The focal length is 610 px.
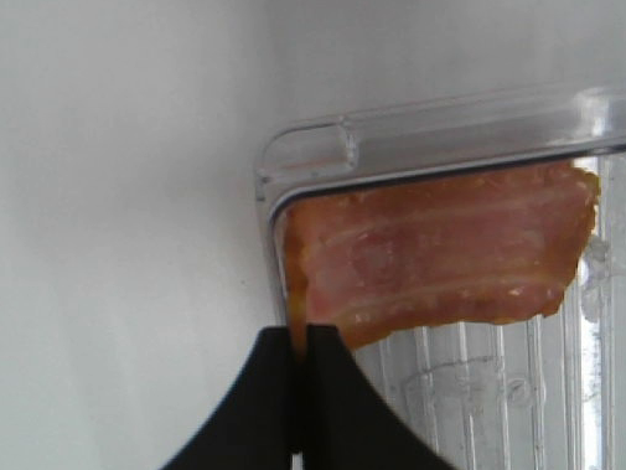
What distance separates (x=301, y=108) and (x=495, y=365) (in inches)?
3.88

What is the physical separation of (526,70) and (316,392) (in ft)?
0.379

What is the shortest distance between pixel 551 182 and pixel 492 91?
0.100ft

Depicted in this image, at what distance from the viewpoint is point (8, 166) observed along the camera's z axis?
0.533ft

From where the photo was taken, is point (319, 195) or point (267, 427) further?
point (319, 195)

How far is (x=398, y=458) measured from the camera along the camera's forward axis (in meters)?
0.076

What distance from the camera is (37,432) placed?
0.187 m

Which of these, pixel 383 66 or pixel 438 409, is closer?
pixel 383 66

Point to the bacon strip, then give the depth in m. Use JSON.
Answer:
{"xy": [445, 254], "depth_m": 0.176}

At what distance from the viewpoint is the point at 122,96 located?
160 mm

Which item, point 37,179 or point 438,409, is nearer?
point 37,179

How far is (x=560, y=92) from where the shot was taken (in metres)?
0.169

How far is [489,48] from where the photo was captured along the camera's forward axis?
0.164 m

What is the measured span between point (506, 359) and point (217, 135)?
0.110m

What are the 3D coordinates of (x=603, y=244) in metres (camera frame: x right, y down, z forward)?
(0.085, 0.003, 0.183)

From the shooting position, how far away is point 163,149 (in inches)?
6.48

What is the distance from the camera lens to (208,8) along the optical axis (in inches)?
6.09

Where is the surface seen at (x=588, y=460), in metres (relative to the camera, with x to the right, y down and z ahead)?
(0.089, 0.073, 0.205)
